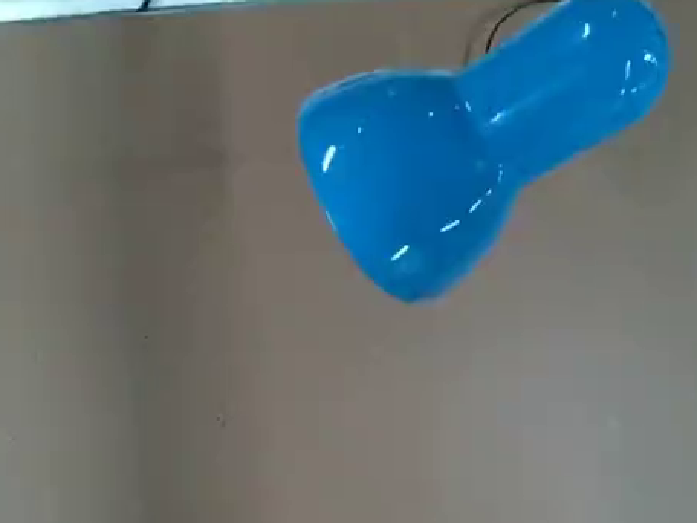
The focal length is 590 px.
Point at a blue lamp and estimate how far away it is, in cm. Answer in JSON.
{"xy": [418, 158], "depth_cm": 22.8}
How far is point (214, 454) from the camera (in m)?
0.551
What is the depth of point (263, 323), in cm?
54.6
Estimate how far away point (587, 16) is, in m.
0.213
